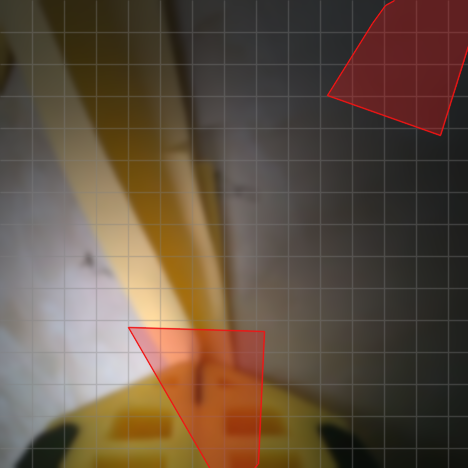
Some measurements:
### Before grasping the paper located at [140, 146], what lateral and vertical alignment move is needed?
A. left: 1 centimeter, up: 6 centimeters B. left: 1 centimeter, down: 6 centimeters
A

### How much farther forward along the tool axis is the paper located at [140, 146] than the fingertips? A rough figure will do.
1 centimeter.

